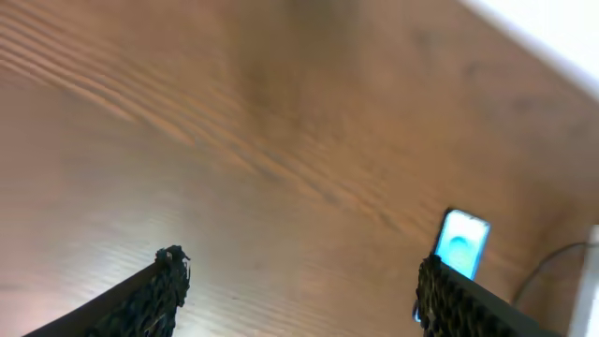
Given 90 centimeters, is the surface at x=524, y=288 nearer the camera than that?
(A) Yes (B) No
(A)
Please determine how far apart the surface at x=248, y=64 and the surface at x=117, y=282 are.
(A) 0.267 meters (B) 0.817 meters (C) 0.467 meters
(A)
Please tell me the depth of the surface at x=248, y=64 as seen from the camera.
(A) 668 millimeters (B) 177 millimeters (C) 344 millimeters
(C)
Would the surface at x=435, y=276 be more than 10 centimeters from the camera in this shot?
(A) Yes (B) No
(B)
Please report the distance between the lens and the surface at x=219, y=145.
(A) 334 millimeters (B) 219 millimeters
(A)
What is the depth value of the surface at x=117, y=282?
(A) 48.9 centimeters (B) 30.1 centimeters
(B)
